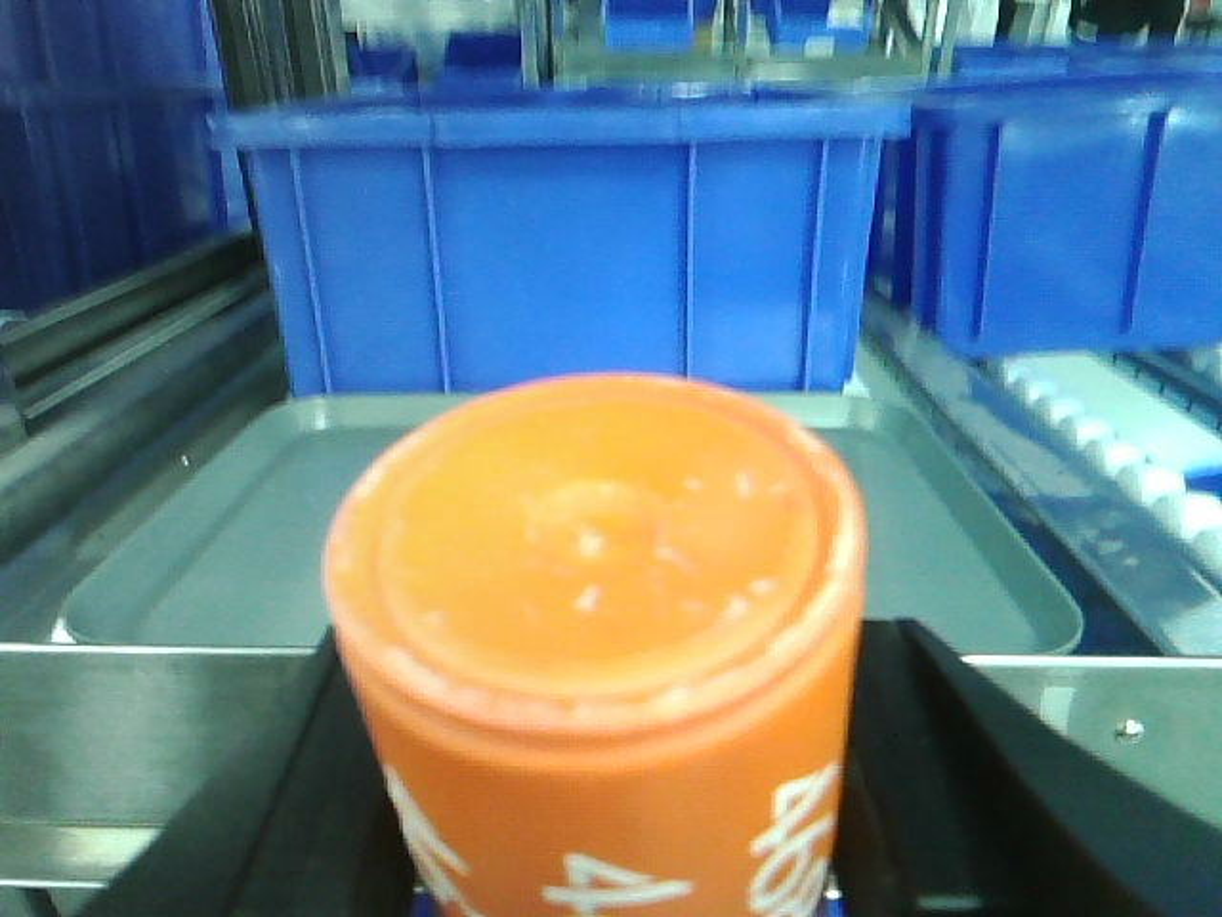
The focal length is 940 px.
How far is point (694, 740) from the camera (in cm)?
7.1
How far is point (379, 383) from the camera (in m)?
0.531
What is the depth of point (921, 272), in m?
0.650
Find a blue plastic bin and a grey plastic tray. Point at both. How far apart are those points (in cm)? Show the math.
Blue plastic bin: pixel (478, 247), depth ≈ 49.9 cm
Grey plastic tray: pixel (218, 572), depth ≈ 39.2 cm
Gap across the image ≈ 18.1 cm
Depth gap = 49.9 − 39.2 = 10.7 cm
Total distance = √(gap across the image² + depth gap²) = √(18.1² + 10.7²) = 21.0 cm
